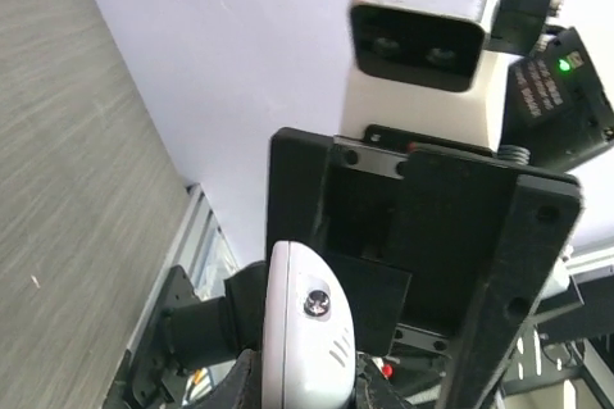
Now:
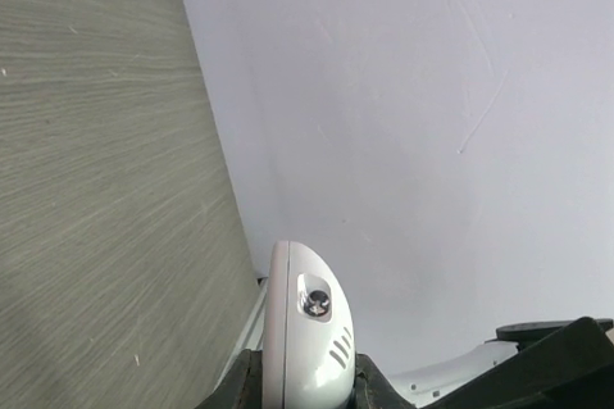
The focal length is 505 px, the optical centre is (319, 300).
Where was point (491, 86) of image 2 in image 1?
out of view
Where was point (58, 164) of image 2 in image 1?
out of view
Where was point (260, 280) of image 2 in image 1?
[190, 188]
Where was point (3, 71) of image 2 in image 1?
out of view
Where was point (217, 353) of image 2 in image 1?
[142, 267]
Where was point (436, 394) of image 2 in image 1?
hidden
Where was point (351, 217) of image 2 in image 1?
[274, 104]
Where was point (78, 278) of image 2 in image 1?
out of view
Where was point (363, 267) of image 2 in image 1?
hidden
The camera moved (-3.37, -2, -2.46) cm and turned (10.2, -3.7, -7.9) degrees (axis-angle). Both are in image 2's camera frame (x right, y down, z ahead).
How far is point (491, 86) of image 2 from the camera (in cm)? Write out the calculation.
Same point in image 1: out of view, so can't triangulate
Depth ≈ 62.5 cm
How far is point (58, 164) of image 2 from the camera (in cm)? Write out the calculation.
Same point in image 1: out of view, so can't triangulate
Depth ≈ 30.4 cm
